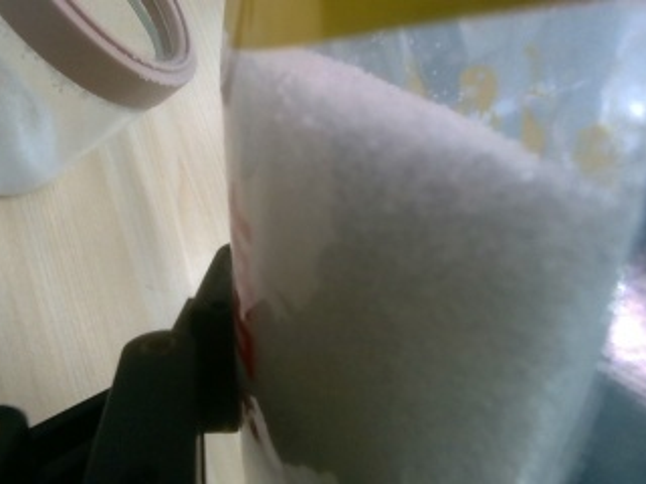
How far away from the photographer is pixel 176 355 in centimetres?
6.8

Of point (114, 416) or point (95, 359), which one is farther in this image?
point (95, 359)

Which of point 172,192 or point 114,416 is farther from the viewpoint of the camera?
point 172,192

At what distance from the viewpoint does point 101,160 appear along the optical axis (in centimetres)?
22.7

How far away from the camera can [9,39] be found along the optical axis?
11.2 cm

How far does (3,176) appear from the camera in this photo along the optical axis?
15.8 cm

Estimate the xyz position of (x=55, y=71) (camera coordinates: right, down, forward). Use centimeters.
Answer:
(-7.6, -4.8, 11.9)

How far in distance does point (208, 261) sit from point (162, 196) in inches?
1.94

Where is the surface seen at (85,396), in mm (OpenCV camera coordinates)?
(-95, 62, 170)

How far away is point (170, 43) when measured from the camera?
155 mm

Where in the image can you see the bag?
(437, 283)

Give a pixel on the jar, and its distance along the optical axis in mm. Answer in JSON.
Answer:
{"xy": [23, 91], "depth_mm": 125}

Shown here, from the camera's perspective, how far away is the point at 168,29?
0.159 m

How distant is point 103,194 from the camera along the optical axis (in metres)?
0.219

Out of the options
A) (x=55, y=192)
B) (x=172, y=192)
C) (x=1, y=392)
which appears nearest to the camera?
(x=1, y=392)

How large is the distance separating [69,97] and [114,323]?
10.7cm

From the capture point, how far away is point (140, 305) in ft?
0.698

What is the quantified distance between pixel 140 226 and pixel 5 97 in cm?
11.3
